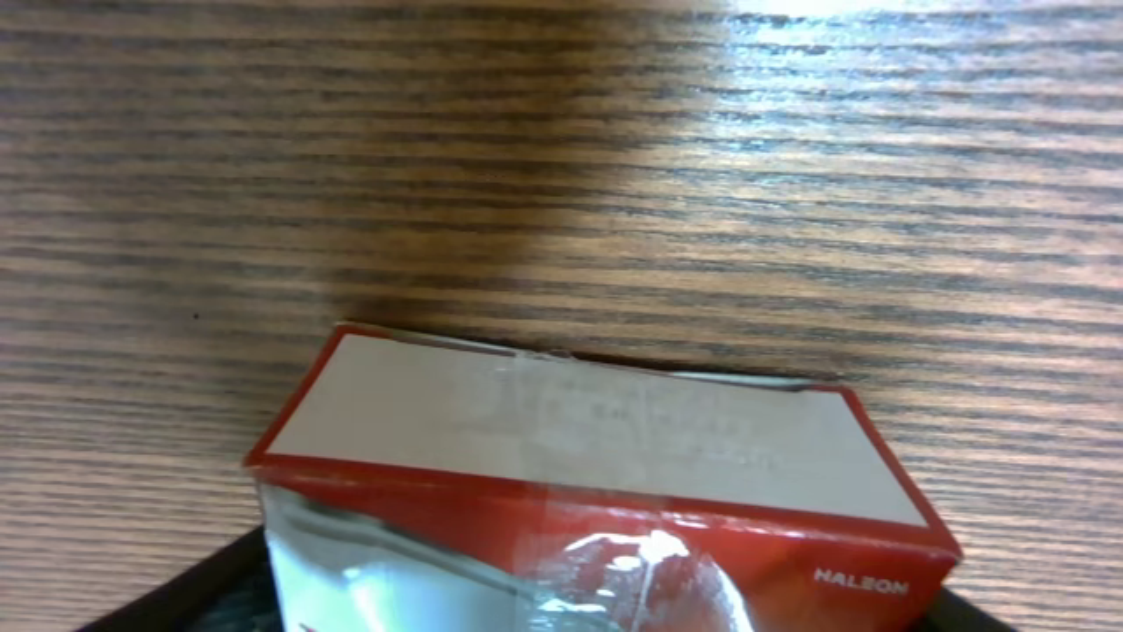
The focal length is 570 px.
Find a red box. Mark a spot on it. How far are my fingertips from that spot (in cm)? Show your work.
Where the fingertips would meet: at (557, 519), depth ≈ 9.5 cm
Red box: at (504, 448), depth ≈ 6.2 cm
Ahead = object depth - fingertip depth = 6.2 - 9.5 = -3.3 cm
Right of the fingertips ≈ -0.5 cm
Down from the fingertips ≈ -2.0 cm
Straight-line distance = √(ahead² + right² + down²) = √((-3.3)² + (-0.5)² + (-2.0)²) = 3.9 cm
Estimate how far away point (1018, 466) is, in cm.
8.7
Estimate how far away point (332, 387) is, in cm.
6.7
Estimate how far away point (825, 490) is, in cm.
6.2
